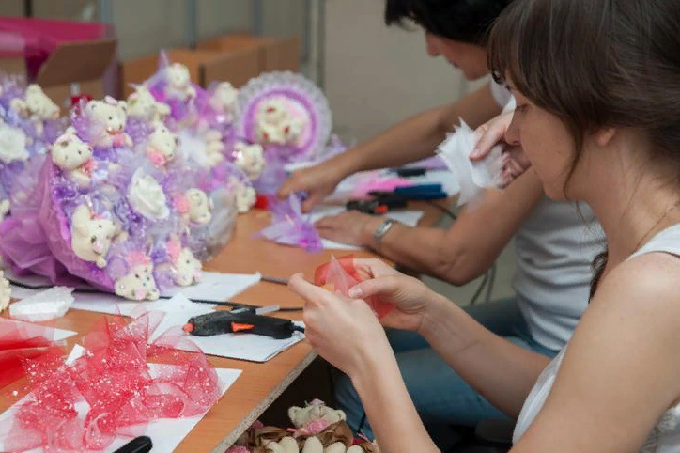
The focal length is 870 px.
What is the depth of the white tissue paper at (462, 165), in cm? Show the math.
Opposite edges: (442, 141), (499, 186)
Real size ≈ 13.9 cm
Size in pixels = √((499 − 442)² + (186 − 141)²) = 73 px
Depth = focal length × real size ÷ size in pixels = 870 × 13.9 ÷ 73 = 165.7 cm
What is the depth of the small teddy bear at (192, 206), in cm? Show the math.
Opposite edges: (194, 188), (194, 224)
Real size ≈ 7.0 cm
Size in pixels = 224 − 188 = 36 px
Depth = focal length × real size ÷ size in pixels = 870 × 7.0 ÷ 36 = 169.2 cm
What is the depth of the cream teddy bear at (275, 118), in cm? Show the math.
Opposite edges: (255, 125), (301, 125)
Real size ≈ 12.0 cm
Size in pixels = 301 − 255 = 46 px
Depth = focal length × real size ÷ size in pixels = 870 × 12.0 ÷ 46 = 227.0 cm
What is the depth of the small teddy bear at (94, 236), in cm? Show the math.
Opposite edges: (103, 215), (83, 260)
Real size ≈ 8.2 cm
Size in pixels = √((103 − 83)² + (260 − 215)²) = 49 px
Depth = focal length × real size ÷ size in pixels = 870 × 8.2 ÷ 49 = 145.6 cm
